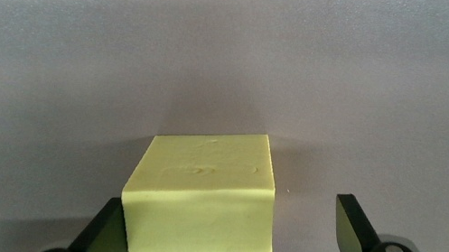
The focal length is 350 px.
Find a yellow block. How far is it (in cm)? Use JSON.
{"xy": [199, 192], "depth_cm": 13.4}
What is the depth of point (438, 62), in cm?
18.9
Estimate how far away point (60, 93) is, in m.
0.186
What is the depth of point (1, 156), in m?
0.192
